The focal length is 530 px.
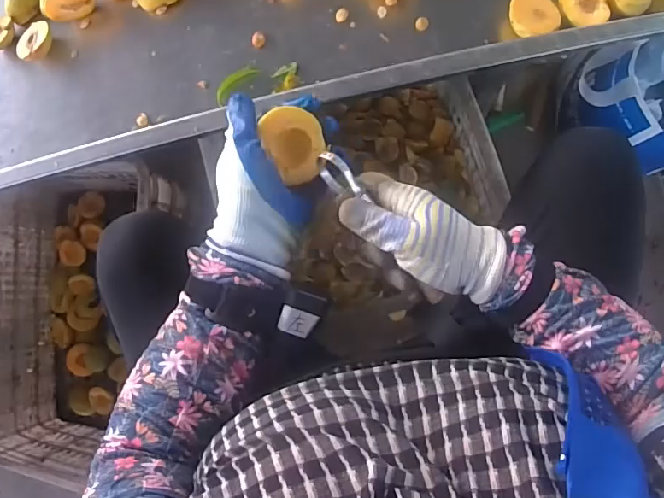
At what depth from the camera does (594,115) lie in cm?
65.6

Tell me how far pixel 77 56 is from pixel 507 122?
2.359 feet

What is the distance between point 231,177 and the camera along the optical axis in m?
0.398

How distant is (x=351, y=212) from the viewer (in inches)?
15.29

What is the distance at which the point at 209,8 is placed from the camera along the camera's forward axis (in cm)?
54.9

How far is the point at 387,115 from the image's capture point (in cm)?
75.5

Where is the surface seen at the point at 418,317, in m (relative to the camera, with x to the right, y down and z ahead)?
(0.097, 0.077, 0.578)

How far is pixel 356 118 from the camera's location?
74.8 cm

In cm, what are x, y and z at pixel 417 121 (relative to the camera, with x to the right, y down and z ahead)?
(12.9, -18.4, 75.0)

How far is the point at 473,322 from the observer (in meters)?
0.506

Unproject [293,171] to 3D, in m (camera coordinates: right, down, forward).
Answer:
(-0.031, -0.063, 0.424)

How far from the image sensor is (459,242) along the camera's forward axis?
0.372 meters

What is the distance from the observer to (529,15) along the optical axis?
0.474m
